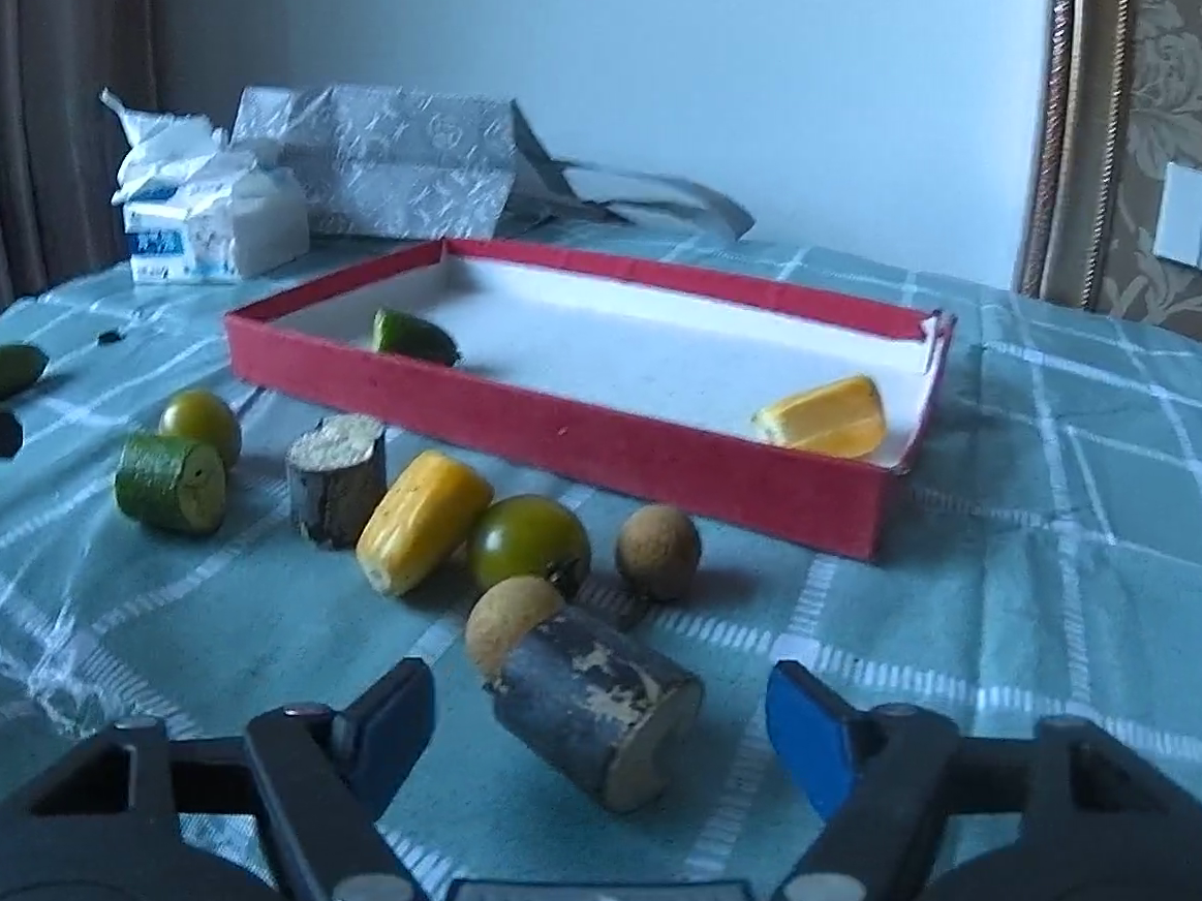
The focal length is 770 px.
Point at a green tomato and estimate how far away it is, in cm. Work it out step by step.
Location: (525, 533)
Endpoints: (470, 539), (591, 550)
Apparent size = √((591 - 470)² + (550 - 539)²) = 121 px
Actual size ≈ 3.3 cm
Distance = focal length × actual size / apparent size = 770 × 3.3 / 121 = 21.0 cm
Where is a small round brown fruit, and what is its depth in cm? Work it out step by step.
Location: (657, 548)
Endpoints: (643, 596), (673, 507)
Apparent size = √((673 - 643)² + (596 - 507)²) = 94 px
Actual size ≈ 2.7 cm
Distance = focal length × actual size / apparent size = 770 × 2.7 / 94 = 22.1 cm
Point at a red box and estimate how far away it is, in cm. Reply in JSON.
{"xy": [635, 379], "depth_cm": 36.4}
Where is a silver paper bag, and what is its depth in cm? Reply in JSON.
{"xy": [381, 160], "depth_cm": 58.0}
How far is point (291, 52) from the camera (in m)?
0.895
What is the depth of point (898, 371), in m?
0.378
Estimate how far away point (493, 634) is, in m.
0.177
